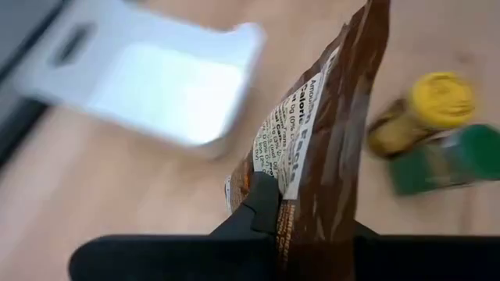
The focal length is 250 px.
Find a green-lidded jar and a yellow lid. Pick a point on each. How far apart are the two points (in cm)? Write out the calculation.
Green-lidded jar: pixel (455, 160), depth ≈ 19.0 cm
Yellow lid: pixel (441, 97), depth ≈ 19.9 cm
Offset in the image plane ≈ 5.0 cm
Depth offset = 19.9 - 19.0 = 0.9 cm
Total distance = √(offset in the image plane² + depth offset²) = √(5.0² + 0.9²) = 5.1 cm
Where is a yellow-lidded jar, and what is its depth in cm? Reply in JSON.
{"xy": [434, 110], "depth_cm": 19.7}
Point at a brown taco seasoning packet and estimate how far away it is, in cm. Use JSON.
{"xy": [306, 148], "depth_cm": 7.5}
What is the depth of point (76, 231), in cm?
26.1
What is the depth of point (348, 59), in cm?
6.9
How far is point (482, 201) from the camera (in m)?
0.279
